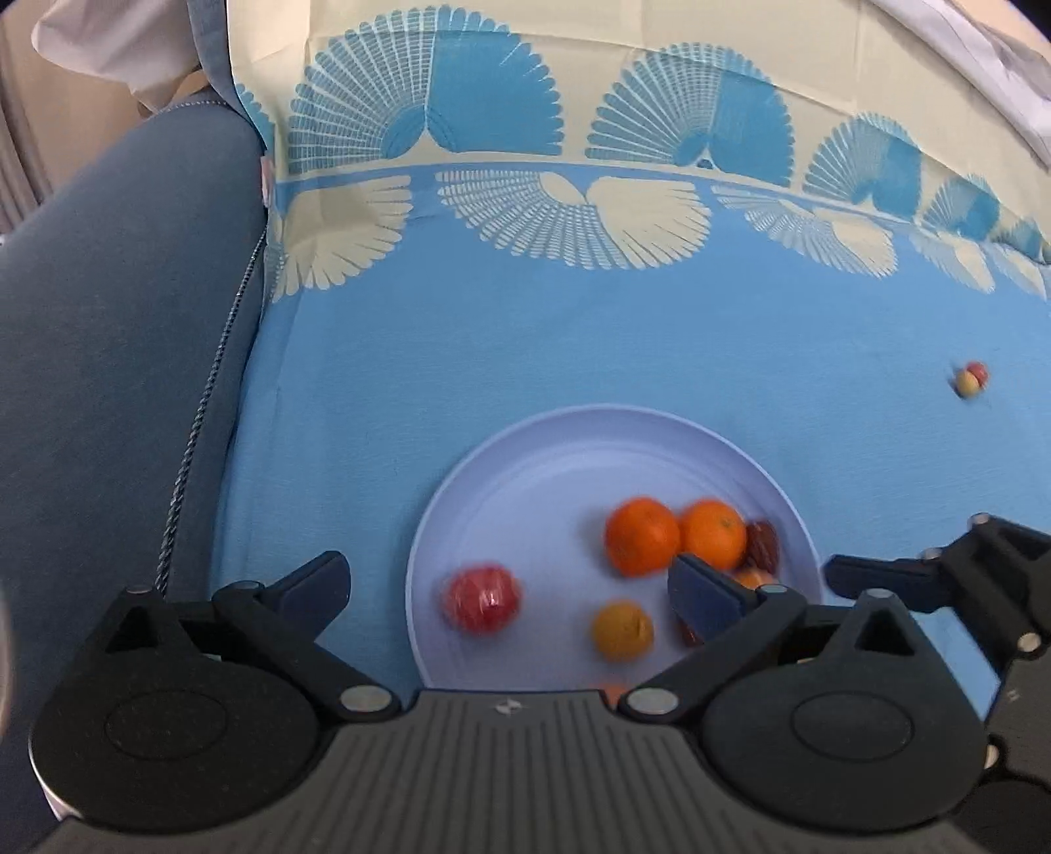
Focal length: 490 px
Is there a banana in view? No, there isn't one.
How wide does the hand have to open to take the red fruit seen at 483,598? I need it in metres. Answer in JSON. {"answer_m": 0.034}
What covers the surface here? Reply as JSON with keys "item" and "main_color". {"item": "patterned cloth", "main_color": "blue"}
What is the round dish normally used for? It is normally used for holding or serving food.
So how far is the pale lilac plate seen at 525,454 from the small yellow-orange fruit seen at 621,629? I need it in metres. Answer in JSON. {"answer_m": 0.099}
